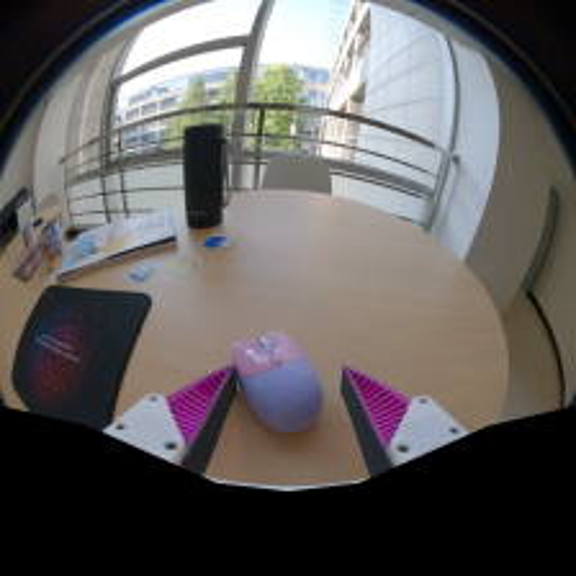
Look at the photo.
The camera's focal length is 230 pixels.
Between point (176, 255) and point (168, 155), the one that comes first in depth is point (176, 255).
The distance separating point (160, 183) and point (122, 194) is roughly 0.5 m.
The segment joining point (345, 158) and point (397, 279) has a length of 1.3 m.
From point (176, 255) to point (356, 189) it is 1.4 m.
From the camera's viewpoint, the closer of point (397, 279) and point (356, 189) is point (397, 279).
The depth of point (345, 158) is 1.3 m.
